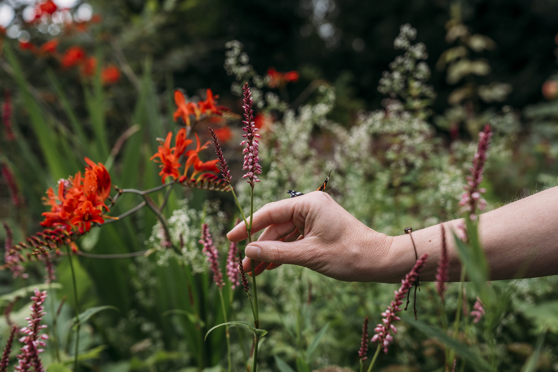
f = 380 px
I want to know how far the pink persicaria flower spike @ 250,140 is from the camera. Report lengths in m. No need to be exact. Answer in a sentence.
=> The pink persicaria flower spike @ 250,140 lies at roughly 0.35 metres from the camera.
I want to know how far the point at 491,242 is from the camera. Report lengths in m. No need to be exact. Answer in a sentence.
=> The point at 491,242 lies at roughly 0.45 metres from the camera.
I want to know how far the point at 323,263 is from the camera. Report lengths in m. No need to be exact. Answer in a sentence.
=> The point at 323,263 lies at roughly 0.46 metres from the camera.
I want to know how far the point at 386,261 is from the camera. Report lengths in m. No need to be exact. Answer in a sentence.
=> The point at 386,261 lies at roughly 0.47 metres from the camera.
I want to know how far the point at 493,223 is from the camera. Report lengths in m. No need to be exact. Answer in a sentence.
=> The point at 493,223 lies at roughly 0.46 metres from the camera.
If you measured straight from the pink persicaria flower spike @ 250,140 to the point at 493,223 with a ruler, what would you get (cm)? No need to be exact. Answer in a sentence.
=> distance from the pink persicaria flower spike @ 250,140 to the point at 493,223 is roughly 32 centimetres
